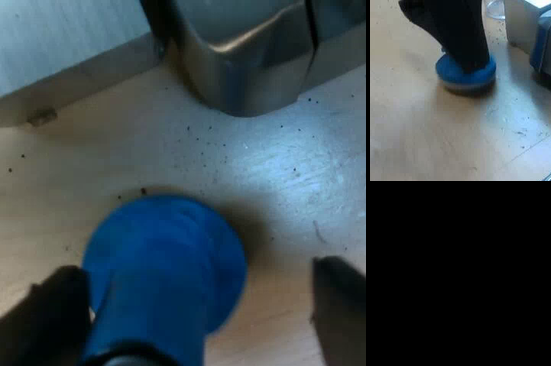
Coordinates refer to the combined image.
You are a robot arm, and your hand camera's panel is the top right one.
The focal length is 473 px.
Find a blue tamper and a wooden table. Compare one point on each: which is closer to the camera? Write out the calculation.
Blue tamper: pixel (466, 76), depth ≈ 37.4 cm
Wooden table: pixel (405, 170), depth ≈ 33.2 cm
Depths: 33.2 < 37.4
Closer to the camera: wooden table
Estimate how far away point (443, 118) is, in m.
0.371
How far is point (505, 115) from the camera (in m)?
0.367
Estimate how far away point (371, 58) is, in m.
0.444
